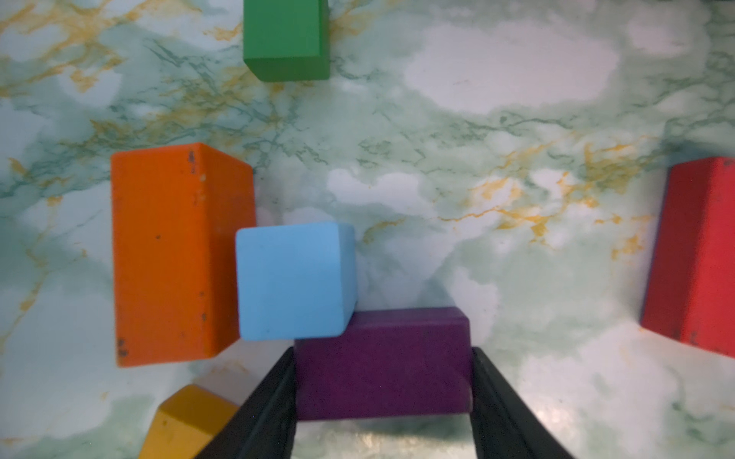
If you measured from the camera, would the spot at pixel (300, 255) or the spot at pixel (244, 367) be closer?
spot at pixel (300, 255)
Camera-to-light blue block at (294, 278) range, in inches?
2.9
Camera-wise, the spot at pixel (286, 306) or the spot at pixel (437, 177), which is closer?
spot at pixel (286, 306)
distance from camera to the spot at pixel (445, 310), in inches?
3.8
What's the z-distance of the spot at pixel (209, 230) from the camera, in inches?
3.0
